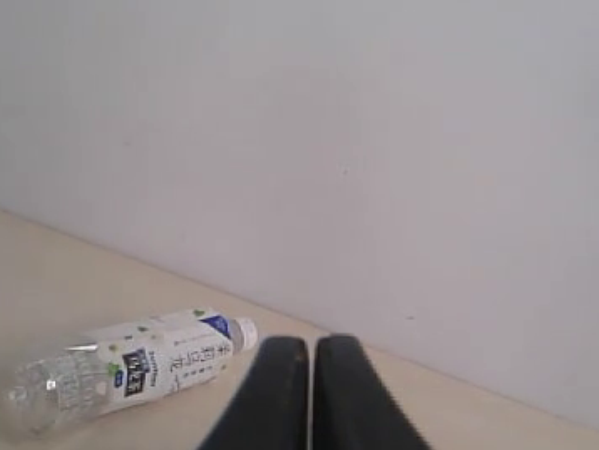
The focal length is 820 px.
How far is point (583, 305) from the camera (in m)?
0.720
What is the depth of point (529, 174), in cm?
70.5
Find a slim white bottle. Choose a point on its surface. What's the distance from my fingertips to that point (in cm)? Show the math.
Where the fingertips would meet: pixel (317, 397), depth: about 12.0 cm
Slim white bottle: pixel (126, 365), depth: about 61.0 cm
Ahead = object depth - fingertip depth = 61.0 - 12.0 = 49.0 cm
Right of the fingertips: about -13.4 cm
Down from the fingertips: about 11.3 cm
Straight-line distance = sqrt(ahead^2 + right^2 + down^2) = sqrt(49.0^2 + (-13.4)^2 + 11.3^2) = 52.0 cm
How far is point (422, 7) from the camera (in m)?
0.700
